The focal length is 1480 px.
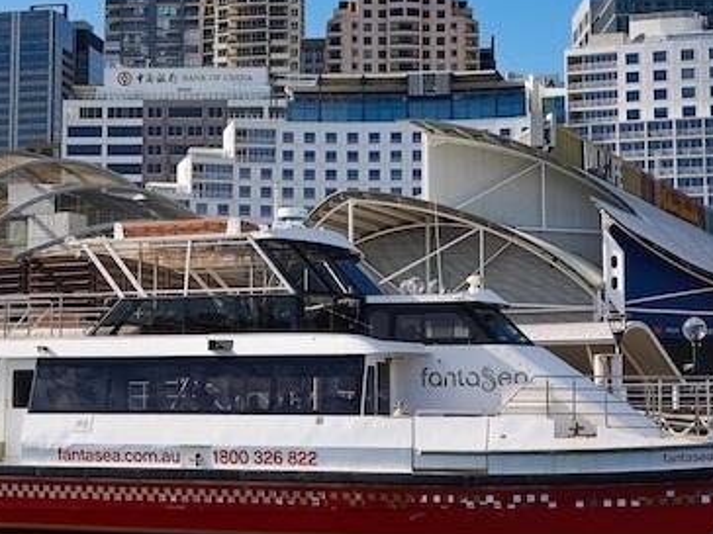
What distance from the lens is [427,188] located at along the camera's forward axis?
6063cm

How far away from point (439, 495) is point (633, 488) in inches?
135

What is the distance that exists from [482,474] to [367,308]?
4109mm

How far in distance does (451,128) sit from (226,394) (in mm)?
33771

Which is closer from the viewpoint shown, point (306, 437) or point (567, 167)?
point (306, 437)

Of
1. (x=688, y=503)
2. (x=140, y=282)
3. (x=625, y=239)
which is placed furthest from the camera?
(x=625, y=239)

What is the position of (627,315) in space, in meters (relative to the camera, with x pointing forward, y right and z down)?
(53.44, 9.62, 1.73)

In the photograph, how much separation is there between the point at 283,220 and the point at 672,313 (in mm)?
27036

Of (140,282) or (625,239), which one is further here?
(625,239)

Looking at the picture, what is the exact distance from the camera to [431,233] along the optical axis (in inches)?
2152

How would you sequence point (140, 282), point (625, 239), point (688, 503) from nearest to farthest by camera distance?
point (688, 503)
point (140, 282)
point (625, 239)

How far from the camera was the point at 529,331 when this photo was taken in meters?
47.6

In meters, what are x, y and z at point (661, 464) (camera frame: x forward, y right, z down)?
(26.32, 5.30, 3.45)

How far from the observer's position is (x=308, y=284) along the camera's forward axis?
96.6 ft

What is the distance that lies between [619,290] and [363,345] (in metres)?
28.1

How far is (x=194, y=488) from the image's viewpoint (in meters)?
28.4

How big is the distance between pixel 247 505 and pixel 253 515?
0.22 meters

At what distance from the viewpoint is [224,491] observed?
2821 cm

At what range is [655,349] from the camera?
5358 centimetres

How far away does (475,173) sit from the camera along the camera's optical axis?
6163 cm

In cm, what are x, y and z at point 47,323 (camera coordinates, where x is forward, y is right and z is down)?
(3225, -677, 125)

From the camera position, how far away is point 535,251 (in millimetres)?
55097
